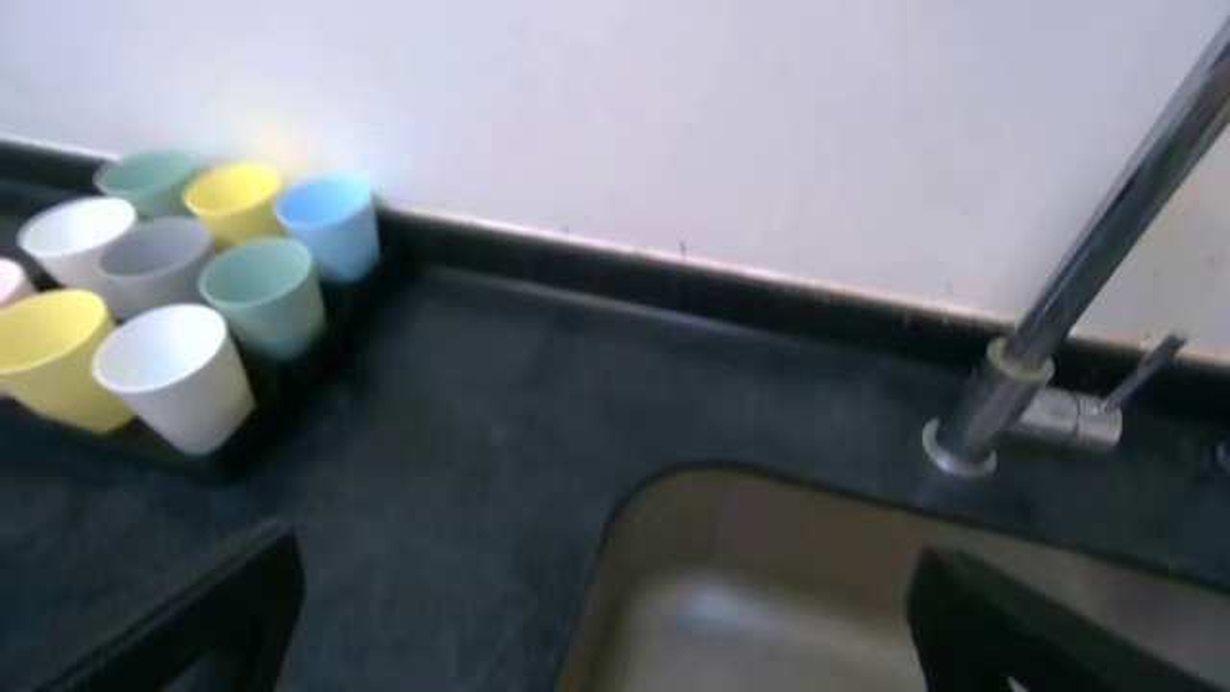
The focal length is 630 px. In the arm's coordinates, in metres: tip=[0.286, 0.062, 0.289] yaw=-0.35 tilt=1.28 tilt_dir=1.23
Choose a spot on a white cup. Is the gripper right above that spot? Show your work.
White cup: at (168, 366)
Where the gripper would land: below the picture
Error right in the picture ~ -0.289 m
Error up in the picture ~ 0.218 m
Picture right, in the arm's axes = (cos(yaw), sin(yaw)) = (cos(-0.35), sin(-0.35)) = (0.939, -0.343)
Picture up, in the arm's axes = (-sin(yaw), cos(yaw)) = (0.343, 0.939)
Move = error right * picture right + error up * picture up = -0.289 * (0.939, -0.343) + 0.218 * (0.343, 0.939) = (-0.197, 0.304) m
Target = tip + move = (0.286, 0.062) + (-0.197, 0.304) = (0.089, 0.366) m
Length of the move = sqrt((-0.197)**2 + 0.304**2) = 0.362 m
Lined up (within 0.02 m)? 0.362 >= 0.02, so no
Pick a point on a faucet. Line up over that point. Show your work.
Faucet: at (1009, 402)
Where the gripper would land: below the picture
Error right in the picture ~ 0.236 m
Error up in the picture ~ 0.203 m
Picture right, in the arm's axes = (cos(yaw), sin(yaw)) = (cos(-0.35), sin(-0.35)) = (0.939, -0.343)
Picture up, in the arm's axes = (-sin(yaw), cos(yaw)) = (0.343, 0.939)
Move = error right * picture right + error up * picture up = 0.236 * (0.939, -0.343) + 0.203 * (0.343, 0.939) = (0.291, 0.110) m
Target = tip + move = (0.286, 0.062) + (0.291, 0.110) = (0.577, 0.172) m
Length of the move = sqrt(0.291**2 + 0.110**2) = 0.311 m
Lined up before the move (within 0.02 m)? 0.311 >= 0.02, so no
